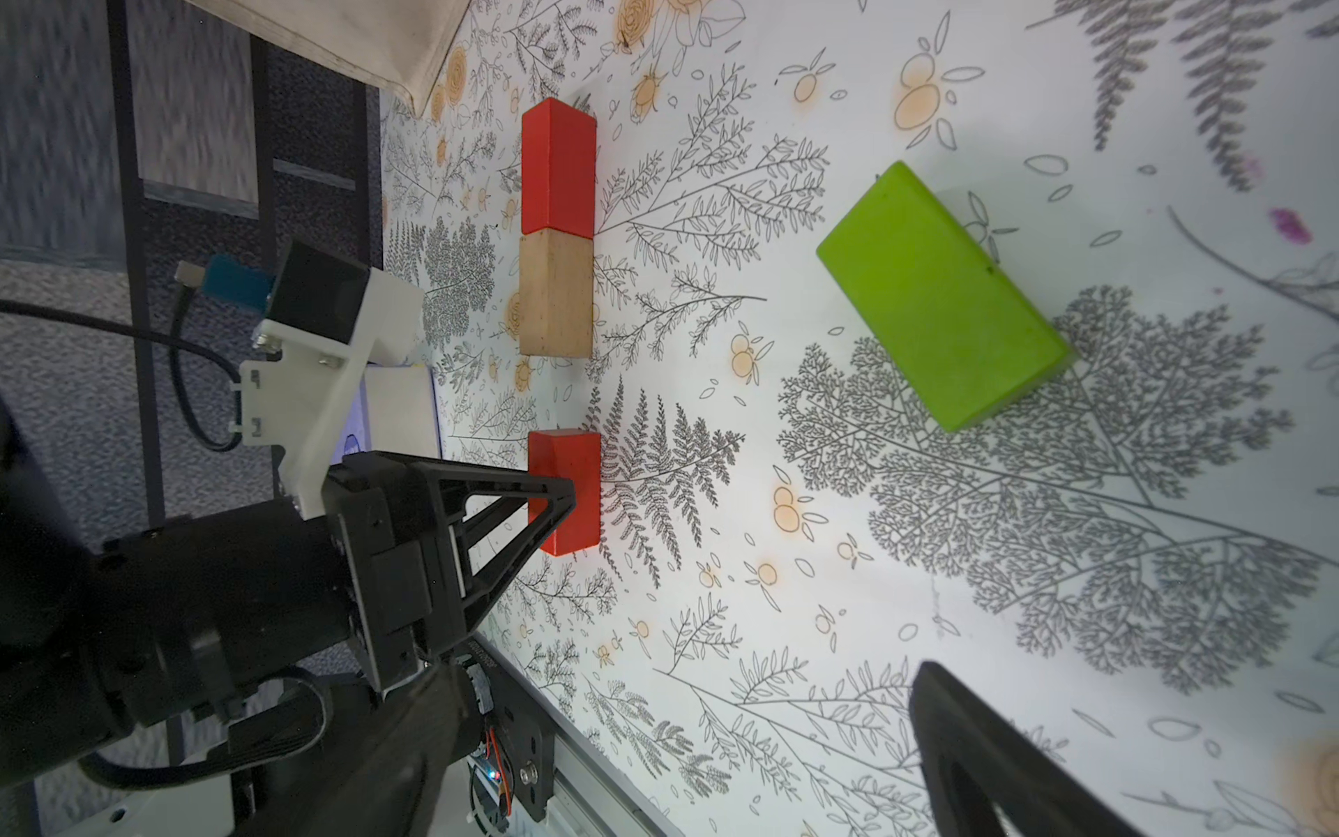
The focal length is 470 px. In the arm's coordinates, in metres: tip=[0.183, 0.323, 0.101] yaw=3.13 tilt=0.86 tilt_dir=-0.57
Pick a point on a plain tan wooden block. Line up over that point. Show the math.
Plain tan wooden block: pixel (556, 296)
Spot straight below the gripper: (869, 571)
Offset right in the image ~ -0.154 m
Offset up in the image ~ 0.104 m
Image right, in the arm's axes = (cos(yaw), sin(yaw)) = (cos(3.13), sin(3.13)) = (-1.000, 0.012)
Image up, in the arm's axes = (-sin(yaw), cos(yaw)) = (-0.012, -1.000)
Move = offset right * image right + offset up * image up = -0.154 * (-1.000, 0.012) + 0.104 * (-0.012, -1.000) = (0.153, -0.106) m
New position = tip + move = (0.183, 0.323) + (0.153, -0.106) = (0.336, 0.217) m
Length of the move = sqrt(0.153**2 + (-0.106)**2) = 0.186 m
Lined up before the move (within 0.02 m)? 0.186 >= 0.02, so no
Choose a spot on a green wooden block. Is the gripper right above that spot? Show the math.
Green wooden block: pixel (941, 296)
Spot straight below the gripper: (869, 571)
Offset right in the image ~ 0.028 m
Offset up in the image ~ 0.078 m
Image right, in the arm's axes = (cos(yaw), sin(yaw)) = (cos(3.13), sin(3.13)) = (-1.000, 0.012)
Image up, in the arm's axes = (-sin(yaw), cos(yaw)) = (-0.012, -1.000)
Move = offset right * image right + offset up * image up = 0.028 * (-1.000, 0.012) + 0.078 * (-0.012, -1.000) = (-0.029, -0.078) m
New position = tip + move = (0.183, 0.323) + (-0.029, -0.078) = (0.154, 0.245) m
Length of the move = sqrt((-0.029)**2 + (-0.078)**2) = 0.083 m
Lined up (within 0.02 m)? 0.083 >= 0.02, so no
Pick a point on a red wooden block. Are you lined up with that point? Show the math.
Red wooden block: pixel (556, 172)
Spot straight below the gripper: (869, 571)
Offset right in the image ~ -0.151 m
Offset up in the image ~ 0.162 m
Image right, in the arm's axes = (cos(yaw), sin(yaw)) = (cos(3.13), sin(3.13)) = (-1.000, 0.012)
Image up, in the arm's axes = (-sin(yaw), cos(yaw)) = (-0.012, -1.000)
Move = offset right * image right + offset up * image up = -0.151 * (-1.000, 0.012) + 0.162 * (-0.012, -1.000) = (0.149, -0.164) m
New position = tip + move = (0.183, 0.323) + (0.149, -0.164) = (0.332, 0.159) m
Length of the move = sqrt(0.149**2 + (-0.164)**2) = 0.222 m
Lined up (within 0.02 m)? 0.222 >= 0.02, so no
